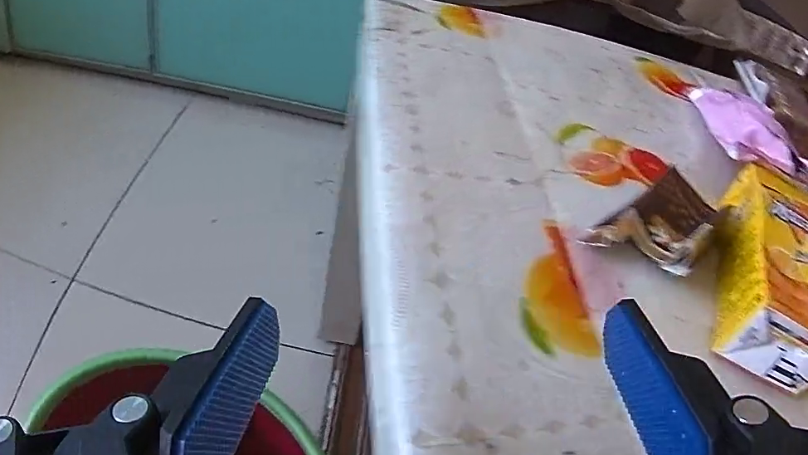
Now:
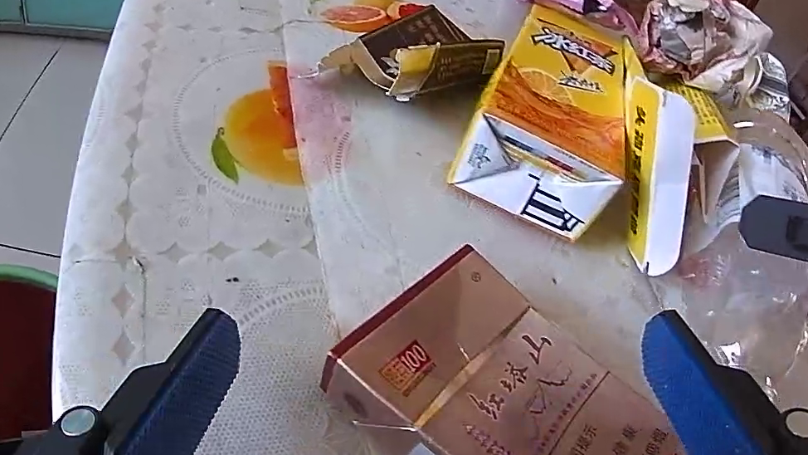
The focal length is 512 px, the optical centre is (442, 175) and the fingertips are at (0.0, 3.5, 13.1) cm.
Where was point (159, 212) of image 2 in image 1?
[492, 391]
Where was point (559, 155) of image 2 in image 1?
[806, 335]
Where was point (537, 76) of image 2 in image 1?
[780, 255]
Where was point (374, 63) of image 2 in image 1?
[645, 233]
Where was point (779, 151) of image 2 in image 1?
out of view
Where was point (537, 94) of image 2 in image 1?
[785, 275]
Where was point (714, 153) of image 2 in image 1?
out of view
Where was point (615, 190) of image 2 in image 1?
out of view
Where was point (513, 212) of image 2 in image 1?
[756, 374]
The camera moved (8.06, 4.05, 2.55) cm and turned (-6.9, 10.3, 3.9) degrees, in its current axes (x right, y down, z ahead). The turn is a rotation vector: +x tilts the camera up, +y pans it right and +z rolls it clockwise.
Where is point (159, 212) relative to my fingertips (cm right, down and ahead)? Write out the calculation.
In image 1: (492, 391)
Lens distortion: too large to triangulate
Estimated depth ~ 14.2 cm
Right of the camera ~ -8.8 cm
Down from the camera ~ 1.2 cm
Offset = (right, down, depth) - fingertips = (-8.8, 1.2, 14.2) - (0.0, 3.5, 13.1) = (-8.8, -2.3, 1.1) cm
Between the fingers? no
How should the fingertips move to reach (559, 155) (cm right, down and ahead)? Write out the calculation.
In image 1: (806, 335)
Lens distortion: too large to triangulate
Estimated depth ~ 16.9 cm
Right of the camera = (x - centre x) * depth / focal length = (559 - 442) * 16.9 / 512 = 3.9 cm
Down from the camera = (y - centre y) * depth / focal length = (155 - 175) * 16.9 / 512 = -0.7 cm
Offset = (right, down, depth) - fingertips = (3.9, -0.7, 16.9) - (0.0, 3.5, 13.1) = (3.9, -4.2, 3.8) cm
Between the fingers? no
